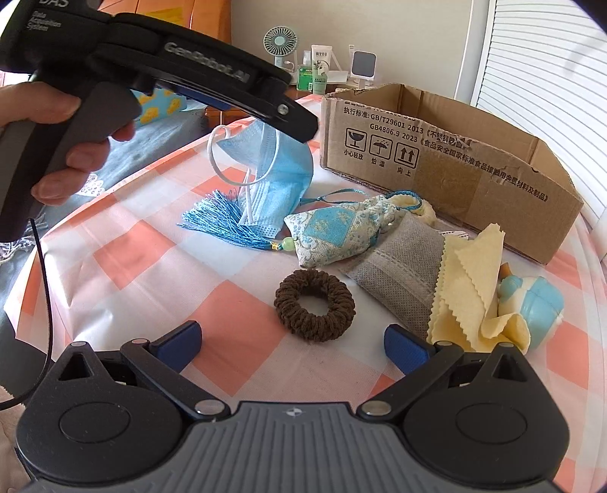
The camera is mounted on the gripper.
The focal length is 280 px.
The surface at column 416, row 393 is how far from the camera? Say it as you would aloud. sixty millimetres
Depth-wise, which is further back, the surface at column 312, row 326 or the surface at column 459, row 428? the surface at column 312, row 326
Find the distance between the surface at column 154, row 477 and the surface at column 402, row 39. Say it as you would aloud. one thousand one hundred one millimetres
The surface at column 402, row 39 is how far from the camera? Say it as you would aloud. six hundred ninety-three millimetres
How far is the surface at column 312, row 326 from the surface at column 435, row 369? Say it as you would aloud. seventy-eight millimetres
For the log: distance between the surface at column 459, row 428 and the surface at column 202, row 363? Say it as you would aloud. one hundred twenty-six millimetres
